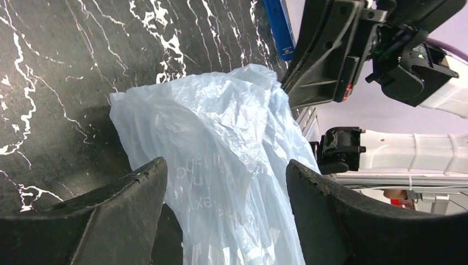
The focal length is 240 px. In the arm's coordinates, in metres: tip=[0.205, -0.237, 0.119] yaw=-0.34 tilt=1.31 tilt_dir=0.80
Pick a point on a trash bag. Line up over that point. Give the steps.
Trash bag: pixel (210, 121)
Where the gripper would land: (198, 164)
Gap right in the picture ≈ -0.006 m (measured in the arm's xy plane; from this camera angle, the point appears right of the landing spot)
Gap up in the picture ≈ 0.026 m
Picture right, in the arm's axes = (cos(yaw), sin(yaw)) = (cos(-0.34), sin(-0.34)) = (0.943, -0.333)
Picture up, in the arm's axes = (-sin(yaw), cos(yaw)) = (0.333, 0.943)
Move = gap right × picture right + gap up × picture up = -0.006 × (0.943, -0.333) + 0.026 × (0.333, 0.943) = (0.003, 0.027) m
Target = tip + move = (0.205, -0.237) + (0.003, 0.027) = (0.208, -0.210) m
Distance to move = √(0.003² + 0.027²) = 0.027 m
Lined up before moving (within 0.02 m)? 0.027 ≥ 0.02, so no
